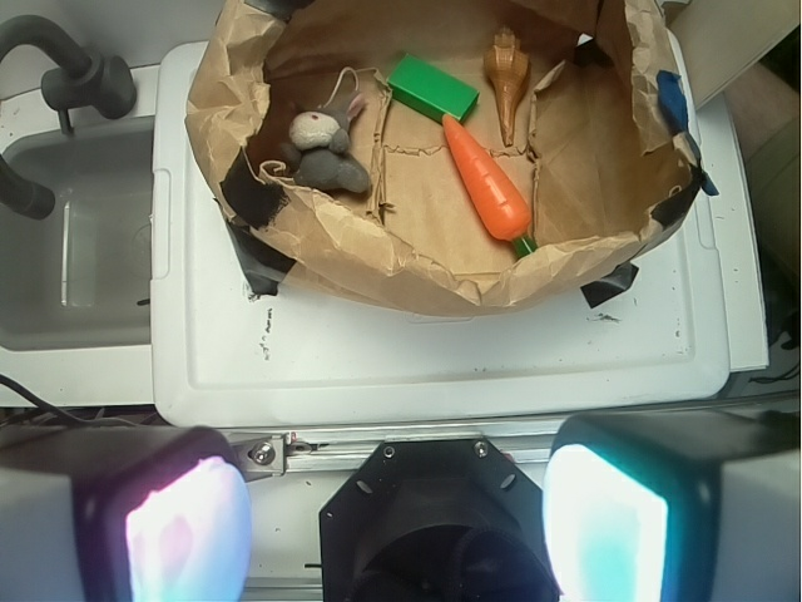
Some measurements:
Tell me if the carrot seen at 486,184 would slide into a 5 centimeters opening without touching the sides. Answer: Yes
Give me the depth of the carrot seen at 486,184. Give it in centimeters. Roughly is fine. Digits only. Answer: 27
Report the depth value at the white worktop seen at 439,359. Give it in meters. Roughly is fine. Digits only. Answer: 0.28
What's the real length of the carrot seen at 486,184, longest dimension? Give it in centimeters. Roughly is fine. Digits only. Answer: 10
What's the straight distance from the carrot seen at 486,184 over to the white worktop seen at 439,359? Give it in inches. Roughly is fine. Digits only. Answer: 5
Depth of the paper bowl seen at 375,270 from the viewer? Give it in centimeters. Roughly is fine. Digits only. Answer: 17
